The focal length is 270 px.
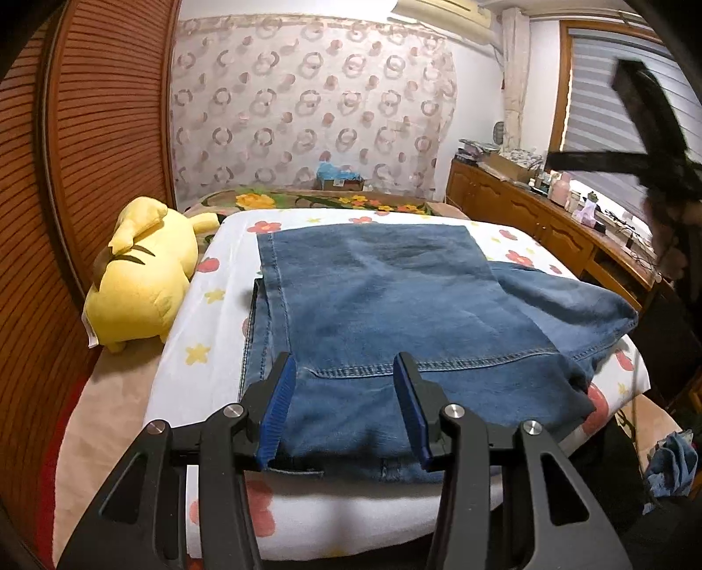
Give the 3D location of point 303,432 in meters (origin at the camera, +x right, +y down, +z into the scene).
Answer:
(-0.022, 0.078, 0.138)

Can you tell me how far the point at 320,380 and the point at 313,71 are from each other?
202.5 cm

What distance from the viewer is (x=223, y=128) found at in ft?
4.97

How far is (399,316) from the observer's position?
0.23 meters

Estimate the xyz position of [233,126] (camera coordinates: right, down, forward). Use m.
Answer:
(-0.771, -1.174, 1.524)

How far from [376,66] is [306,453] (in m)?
2.18

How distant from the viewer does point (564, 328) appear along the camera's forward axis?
0.24 m

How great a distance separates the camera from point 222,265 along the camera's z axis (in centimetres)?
30.2

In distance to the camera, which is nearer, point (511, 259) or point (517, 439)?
point (517, 439)

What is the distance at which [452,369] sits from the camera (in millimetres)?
187

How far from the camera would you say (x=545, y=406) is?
0.14 m

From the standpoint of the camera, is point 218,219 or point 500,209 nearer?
point 218,219

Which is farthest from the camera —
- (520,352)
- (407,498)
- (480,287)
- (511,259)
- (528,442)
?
(511,259)

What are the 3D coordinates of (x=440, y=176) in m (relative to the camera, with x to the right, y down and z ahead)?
(0.821, -0.992, 2.035)

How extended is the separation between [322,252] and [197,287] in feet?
0.47

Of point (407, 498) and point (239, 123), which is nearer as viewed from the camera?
point (407, 498)

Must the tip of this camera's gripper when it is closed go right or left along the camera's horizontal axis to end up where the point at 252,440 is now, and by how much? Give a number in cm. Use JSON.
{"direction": "left", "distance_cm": 2.6}

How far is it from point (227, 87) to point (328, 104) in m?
0.74

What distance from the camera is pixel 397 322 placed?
8.73 inches

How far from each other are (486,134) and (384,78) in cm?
101.4

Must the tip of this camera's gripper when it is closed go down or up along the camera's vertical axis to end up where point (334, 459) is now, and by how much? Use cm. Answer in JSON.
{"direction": "down", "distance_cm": 5.5}

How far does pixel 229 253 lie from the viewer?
322 mm

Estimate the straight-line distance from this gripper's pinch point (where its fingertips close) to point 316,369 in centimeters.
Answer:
5.6

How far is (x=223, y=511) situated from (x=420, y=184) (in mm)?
2300

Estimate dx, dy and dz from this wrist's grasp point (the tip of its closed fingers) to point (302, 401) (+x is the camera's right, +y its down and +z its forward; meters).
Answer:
(-0.025, 0.031, 0.026)

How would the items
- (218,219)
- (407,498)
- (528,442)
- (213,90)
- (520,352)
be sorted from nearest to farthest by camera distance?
(528,442) < (407,498) < (520,352) < (218,219) < (213,90)

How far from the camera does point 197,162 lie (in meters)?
1.62
